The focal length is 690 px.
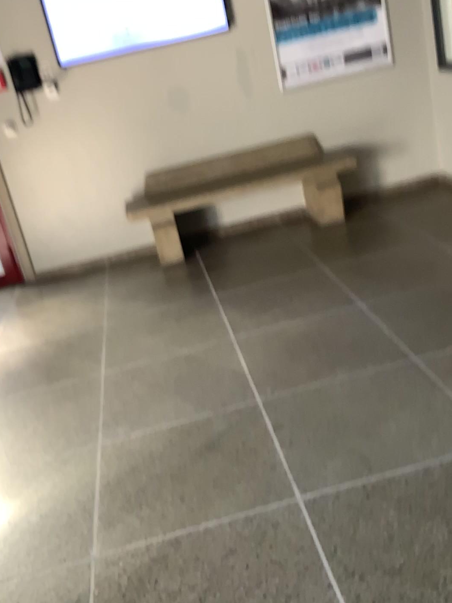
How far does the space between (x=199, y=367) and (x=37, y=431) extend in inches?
30.7

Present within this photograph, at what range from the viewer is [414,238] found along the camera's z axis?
14.2 feet

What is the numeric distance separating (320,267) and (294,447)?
1.85 meters

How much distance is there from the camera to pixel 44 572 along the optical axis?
222 centimetres

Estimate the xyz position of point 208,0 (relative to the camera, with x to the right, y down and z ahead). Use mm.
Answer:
(-125, -2154, 4857)

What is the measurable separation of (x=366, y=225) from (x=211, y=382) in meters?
2.15

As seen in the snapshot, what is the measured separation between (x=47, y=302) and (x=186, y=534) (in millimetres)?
2828

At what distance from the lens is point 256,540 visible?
7.05 ft

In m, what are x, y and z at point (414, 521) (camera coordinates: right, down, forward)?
(0.55, 0.64, 2.08)

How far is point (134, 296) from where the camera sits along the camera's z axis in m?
4.47

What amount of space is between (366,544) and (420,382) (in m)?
0.89

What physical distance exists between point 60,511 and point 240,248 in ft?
9.02

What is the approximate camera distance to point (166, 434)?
2.80 meters

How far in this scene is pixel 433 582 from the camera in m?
1.86

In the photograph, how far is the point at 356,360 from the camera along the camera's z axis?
9.94 feet

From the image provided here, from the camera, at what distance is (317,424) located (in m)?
2.63

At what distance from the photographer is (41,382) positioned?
3511 millimetres

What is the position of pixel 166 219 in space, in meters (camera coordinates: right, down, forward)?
(-0.42, -0.59, 4.90)
